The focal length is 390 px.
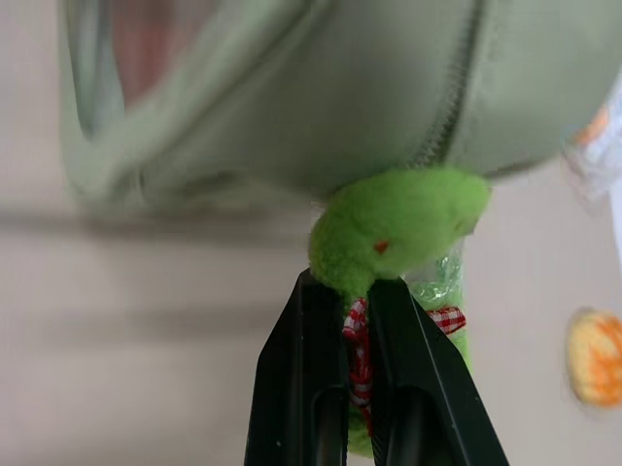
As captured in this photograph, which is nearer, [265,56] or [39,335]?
[265,56]

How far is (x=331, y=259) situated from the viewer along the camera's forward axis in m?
0.07

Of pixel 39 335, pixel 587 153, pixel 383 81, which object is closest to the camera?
pixel 383 81

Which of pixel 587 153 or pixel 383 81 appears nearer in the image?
pixel 383 81

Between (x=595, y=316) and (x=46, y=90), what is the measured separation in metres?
0.43

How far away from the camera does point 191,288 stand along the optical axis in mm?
154

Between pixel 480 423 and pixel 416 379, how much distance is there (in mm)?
11

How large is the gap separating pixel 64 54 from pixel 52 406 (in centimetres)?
12.4

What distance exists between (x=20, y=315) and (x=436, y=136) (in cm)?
13.7

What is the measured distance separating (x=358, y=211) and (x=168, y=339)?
11.1 centimetres

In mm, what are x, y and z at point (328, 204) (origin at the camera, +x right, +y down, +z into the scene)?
(4, -6, 74)

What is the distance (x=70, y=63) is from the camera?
0.14m

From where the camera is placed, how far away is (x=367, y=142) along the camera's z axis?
6.3 cm

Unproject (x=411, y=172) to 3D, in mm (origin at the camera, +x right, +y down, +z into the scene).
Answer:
(17, -10, 64)

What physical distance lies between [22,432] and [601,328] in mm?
416

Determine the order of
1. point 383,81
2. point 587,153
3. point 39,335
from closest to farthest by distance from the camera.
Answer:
point 383,81 → point 39,335 → point 587,153

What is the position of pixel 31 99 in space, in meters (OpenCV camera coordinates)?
(-0.096, -0.047, 0.133)

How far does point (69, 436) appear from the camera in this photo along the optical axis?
4.97 inches

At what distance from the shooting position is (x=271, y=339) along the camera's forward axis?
67mm

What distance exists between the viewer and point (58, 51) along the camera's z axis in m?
0.14

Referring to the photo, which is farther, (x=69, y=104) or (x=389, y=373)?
(x=69, y=104)

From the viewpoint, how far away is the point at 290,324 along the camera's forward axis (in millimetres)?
68

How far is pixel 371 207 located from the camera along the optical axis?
6.4cm
